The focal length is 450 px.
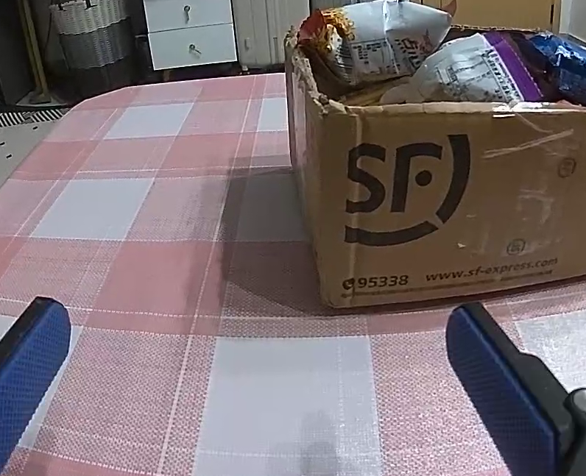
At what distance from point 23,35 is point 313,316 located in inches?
99.09

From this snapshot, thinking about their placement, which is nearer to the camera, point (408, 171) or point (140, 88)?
point (408, 171)

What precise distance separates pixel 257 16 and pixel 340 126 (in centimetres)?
203.6

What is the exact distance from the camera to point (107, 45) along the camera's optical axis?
1977 mm

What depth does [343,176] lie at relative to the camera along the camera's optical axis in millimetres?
220

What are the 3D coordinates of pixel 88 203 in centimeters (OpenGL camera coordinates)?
(-19.6, 3.0, -40.3)

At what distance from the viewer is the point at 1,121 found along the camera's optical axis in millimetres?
2021

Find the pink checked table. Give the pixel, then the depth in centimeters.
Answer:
[197,226], 37.0 centimeters

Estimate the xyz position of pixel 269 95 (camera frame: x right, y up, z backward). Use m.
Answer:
(-0.029, 0.186, -0.571)

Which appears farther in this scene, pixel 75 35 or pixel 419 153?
pixel 75 35

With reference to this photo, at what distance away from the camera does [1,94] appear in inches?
75.79

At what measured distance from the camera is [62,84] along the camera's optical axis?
2117 mm

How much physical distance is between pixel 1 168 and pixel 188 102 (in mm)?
1608

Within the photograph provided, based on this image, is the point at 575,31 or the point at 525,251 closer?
the point at 525,251

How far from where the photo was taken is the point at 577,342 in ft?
0.822

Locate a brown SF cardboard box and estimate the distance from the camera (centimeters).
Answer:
[477, 189], 22.7 centimeters

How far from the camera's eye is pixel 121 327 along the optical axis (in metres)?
0.285

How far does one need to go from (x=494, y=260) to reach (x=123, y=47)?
2.285 meters

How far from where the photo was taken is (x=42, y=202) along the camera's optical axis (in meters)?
0.406
